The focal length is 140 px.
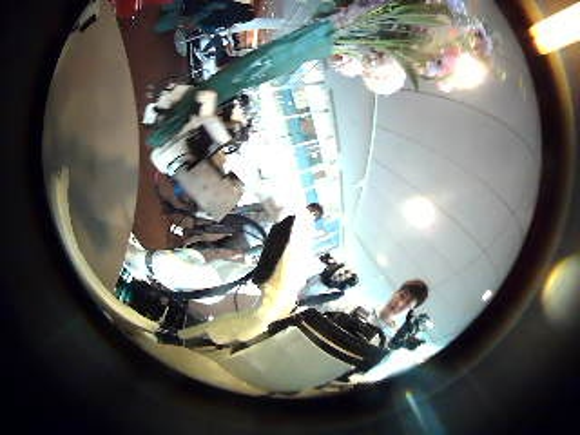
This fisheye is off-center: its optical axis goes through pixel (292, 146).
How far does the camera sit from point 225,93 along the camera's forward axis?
0.450ft

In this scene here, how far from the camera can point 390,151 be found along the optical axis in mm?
1586

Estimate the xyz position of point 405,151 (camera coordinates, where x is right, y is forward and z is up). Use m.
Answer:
(1.356, 1.348, -0.051)

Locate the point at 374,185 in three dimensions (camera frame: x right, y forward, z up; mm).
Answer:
(1369, 2028, -645)

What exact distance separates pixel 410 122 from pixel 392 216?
4.733 feet

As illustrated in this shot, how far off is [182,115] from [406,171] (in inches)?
78.83

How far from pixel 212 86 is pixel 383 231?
2.883 m

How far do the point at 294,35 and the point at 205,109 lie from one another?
124mm

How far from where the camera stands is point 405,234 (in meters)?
1.394

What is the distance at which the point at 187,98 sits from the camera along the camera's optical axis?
0.417ft

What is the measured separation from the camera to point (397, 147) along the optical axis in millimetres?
1453

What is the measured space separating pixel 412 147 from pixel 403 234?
1341 mm

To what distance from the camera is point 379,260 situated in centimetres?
194.7

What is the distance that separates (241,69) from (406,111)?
5.709 ft

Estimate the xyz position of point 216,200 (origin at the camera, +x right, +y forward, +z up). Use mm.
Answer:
(-75, 120, -53)

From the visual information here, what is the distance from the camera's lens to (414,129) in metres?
1.172

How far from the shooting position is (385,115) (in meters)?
1.542

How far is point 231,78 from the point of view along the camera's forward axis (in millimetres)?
130
